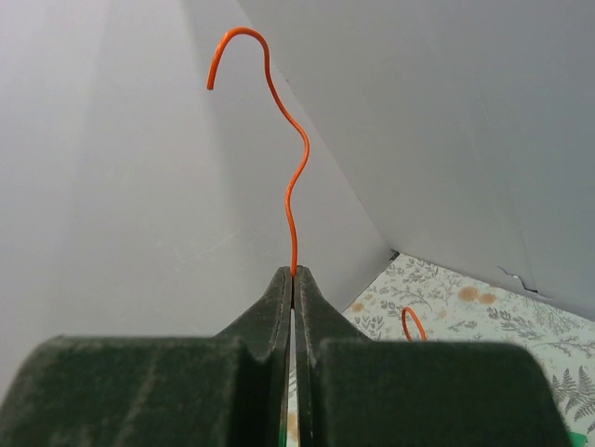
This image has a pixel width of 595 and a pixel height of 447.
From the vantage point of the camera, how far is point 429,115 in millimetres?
567

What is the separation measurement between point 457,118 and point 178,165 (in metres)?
0.514

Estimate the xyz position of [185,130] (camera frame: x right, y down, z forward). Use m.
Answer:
(-0.223, -0.192, 0.723)

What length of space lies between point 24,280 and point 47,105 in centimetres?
31.0

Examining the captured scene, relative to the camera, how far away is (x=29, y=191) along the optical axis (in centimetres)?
62.5

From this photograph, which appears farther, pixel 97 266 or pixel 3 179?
pixel 97 266

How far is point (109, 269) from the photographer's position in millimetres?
704

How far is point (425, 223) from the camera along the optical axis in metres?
0.783

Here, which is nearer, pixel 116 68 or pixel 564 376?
pixel 564 376

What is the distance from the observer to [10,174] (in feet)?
1.999

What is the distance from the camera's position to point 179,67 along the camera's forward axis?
698mm

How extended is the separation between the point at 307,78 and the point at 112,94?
371 millimetres

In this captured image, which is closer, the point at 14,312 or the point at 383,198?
the point at 14,312

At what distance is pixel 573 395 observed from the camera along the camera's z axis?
1.663 ft

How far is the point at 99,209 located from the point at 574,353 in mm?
829

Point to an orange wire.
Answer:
(288, 201)

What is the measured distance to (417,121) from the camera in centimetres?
59.5

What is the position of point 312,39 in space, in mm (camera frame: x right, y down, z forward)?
(27, -335, 649)
